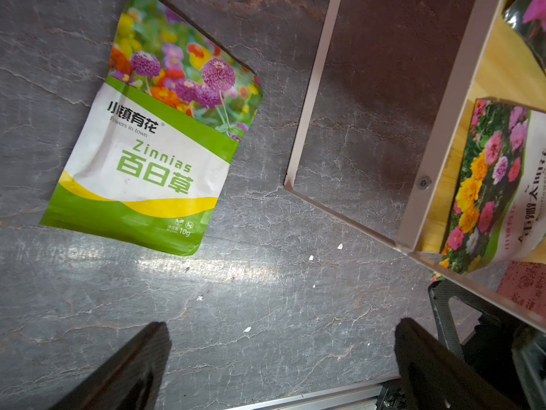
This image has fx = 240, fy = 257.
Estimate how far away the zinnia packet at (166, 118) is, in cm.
18.9
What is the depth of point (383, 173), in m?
0.336
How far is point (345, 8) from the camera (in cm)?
25.1
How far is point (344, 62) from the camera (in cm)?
26.6
